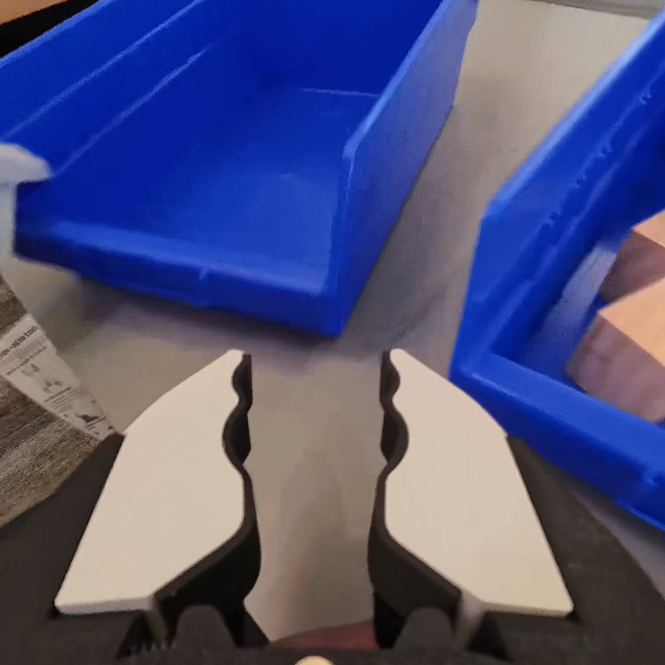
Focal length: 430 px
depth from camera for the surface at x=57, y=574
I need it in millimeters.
59
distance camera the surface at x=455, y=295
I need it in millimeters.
243
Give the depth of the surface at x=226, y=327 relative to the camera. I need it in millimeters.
243
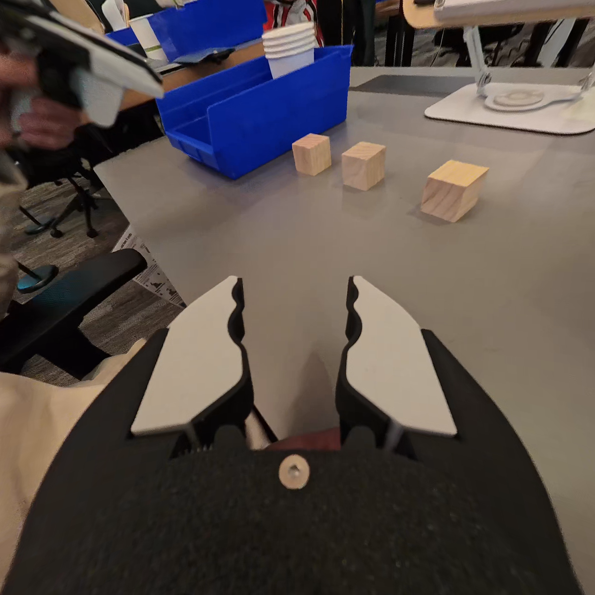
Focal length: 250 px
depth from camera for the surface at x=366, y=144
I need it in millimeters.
320
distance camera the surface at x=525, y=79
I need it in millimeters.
453
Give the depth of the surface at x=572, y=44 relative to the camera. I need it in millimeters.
1596
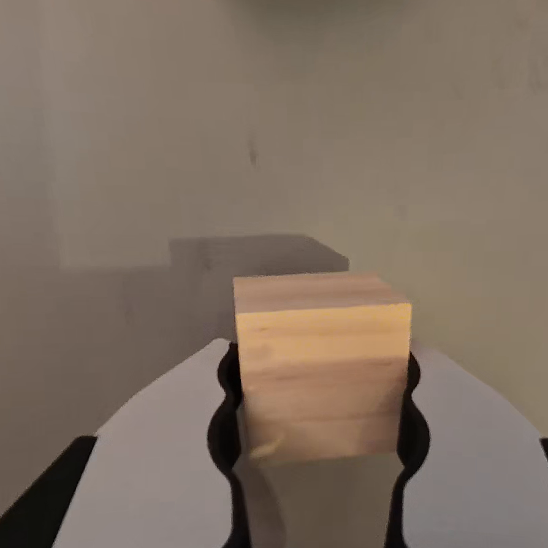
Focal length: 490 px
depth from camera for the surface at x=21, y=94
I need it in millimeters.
142
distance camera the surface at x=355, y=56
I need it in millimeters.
147
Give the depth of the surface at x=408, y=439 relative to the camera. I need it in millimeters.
96
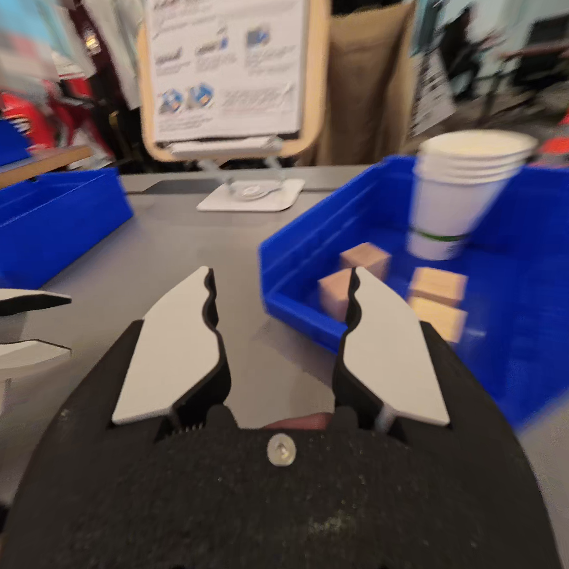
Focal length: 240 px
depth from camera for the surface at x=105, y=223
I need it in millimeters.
495
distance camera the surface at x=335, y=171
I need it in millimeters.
633
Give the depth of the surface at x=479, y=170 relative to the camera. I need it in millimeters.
241
